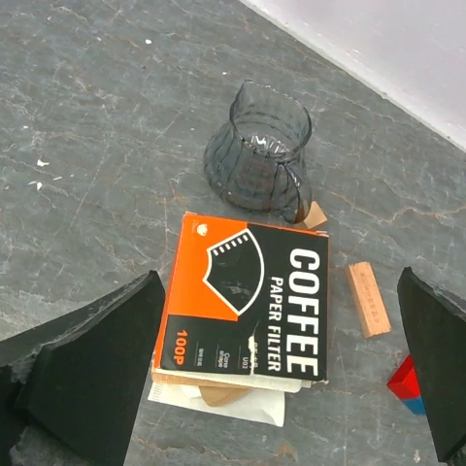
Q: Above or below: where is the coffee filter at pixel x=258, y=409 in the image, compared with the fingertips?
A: below
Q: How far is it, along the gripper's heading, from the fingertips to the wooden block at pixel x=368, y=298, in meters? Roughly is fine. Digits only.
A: 0.13
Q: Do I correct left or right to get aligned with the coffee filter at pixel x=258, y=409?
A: left
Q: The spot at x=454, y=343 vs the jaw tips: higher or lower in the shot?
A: lower
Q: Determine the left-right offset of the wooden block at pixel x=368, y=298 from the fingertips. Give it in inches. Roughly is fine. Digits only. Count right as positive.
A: +3
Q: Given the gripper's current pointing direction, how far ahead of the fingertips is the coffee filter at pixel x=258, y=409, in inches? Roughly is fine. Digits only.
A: 1
